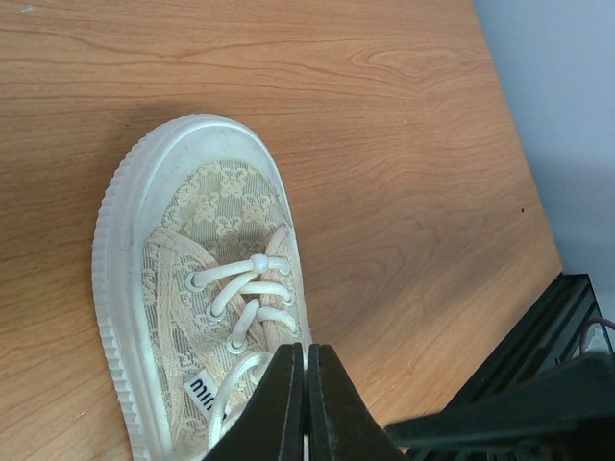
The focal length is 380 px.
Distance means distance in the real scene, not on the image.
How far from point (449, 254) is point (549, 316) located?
22.5cm

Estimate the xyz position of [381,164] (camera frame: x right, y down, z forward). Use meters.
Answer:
(0.069, -0.061, 0.336)

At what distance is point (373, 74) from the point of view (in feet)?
1.175

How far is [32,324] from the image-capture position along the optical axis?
16.4cm

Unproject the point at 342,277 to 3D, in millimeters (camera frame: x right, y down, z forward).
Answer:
(29, 33, 281)

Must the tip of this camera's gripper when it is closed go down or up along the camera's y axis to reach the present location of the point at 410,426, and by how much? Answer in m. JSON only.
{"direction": "down", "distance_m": 0.034}

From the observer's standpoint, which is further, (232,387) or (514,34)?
(514,34)

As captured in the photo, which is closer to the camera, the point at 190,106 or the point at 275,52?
the point at 190,106

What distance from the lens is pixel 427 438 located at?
127 millimetres

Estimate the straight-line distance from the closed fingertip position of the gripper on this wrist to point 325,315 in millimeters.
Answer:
171

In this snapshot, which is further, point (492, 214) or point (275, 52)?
point (492, 214)

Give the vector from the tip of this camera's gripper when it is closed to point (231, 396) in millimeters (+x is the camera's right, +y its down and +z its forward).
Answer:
(-29, 29, 49)

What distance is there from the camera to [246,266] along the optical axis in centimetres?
16.9

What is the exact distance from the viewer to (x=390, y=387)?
0.947 feet

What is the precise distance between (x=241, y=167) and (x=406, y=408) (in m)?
0.231

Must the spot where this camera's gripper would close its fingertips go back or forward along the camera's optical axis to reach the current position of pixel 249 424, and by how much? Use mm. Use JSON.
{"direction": "back", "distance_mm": 35}

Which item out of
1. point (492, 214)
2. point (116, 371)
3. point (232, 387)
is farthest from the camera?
point (492, 214)

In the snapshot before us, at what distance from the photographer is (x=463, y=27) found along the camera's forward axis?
0.510 m

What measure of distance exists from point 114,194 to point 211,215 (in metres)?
0.045

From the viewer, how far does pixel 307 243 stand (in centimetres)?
26.7

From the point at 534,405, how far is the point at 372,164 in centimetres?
23.8

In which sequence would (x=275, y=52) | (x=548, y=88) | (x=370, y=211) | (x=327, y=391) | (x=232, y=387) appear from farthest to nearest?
1. (x=548, y=88)
2. (x=370, y=211)
3. (x=275, y=52)
4. (x=232, y=387)
5. (x=327, y=391)

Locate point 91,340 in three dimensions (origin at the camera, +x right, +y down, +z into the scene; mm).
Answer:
(-100, 51, 176)

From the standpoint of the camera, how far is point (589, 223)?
573 millimetres

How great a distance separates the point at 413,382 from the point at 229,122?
248 mm

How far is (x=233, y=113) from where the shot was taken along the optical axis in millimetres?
251

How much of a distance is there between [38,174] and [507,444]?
234 mm
